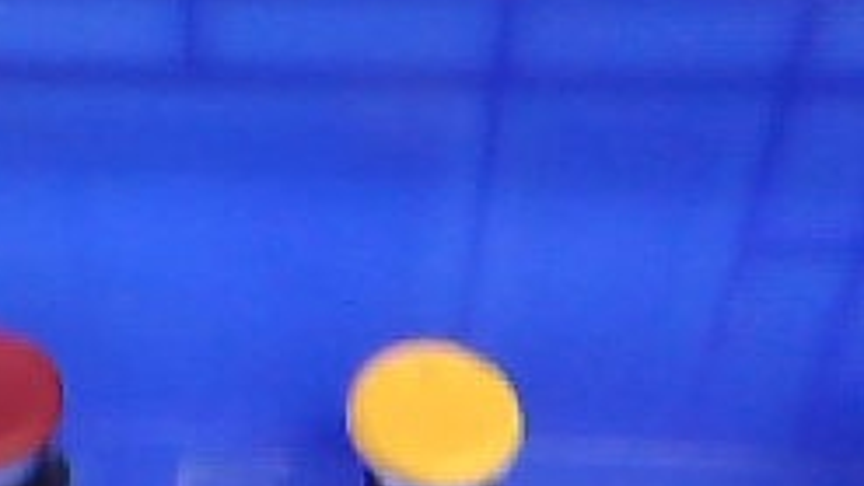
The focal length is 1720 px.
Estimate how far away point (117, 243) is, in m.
0.429
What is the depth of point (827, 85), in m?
0.387
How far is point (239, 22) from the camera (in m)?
0.382
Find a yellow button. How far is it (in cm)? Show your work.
Location: (432, 417)
Opposite edges: (348, 416), (519, 416)
Apparent size = 519 - 348 = 171 px
True size: about 3.8 cm
Depth = focal length * true size / apparent size = 1720 * 3.8 / 171 = 38.2 cm
